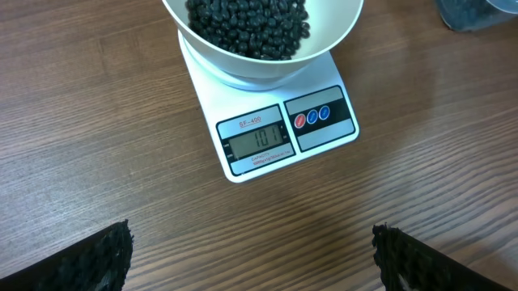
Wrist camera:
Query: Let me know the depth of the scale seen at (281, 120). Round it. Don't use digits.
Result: Twenty-seven centimetres
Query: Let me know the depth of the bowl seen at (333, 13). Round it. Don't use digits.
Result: Twenty-four centimetres
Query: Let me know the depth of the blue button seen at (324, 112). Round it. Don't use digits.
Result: Twenty-eight centimetres
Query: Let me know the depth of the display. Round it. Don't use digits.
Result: Twenty-six centimetres
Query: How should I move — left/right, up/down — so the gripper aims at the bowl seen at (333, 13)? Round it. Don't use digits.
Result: Right seven centimetres, then up eight centimetres
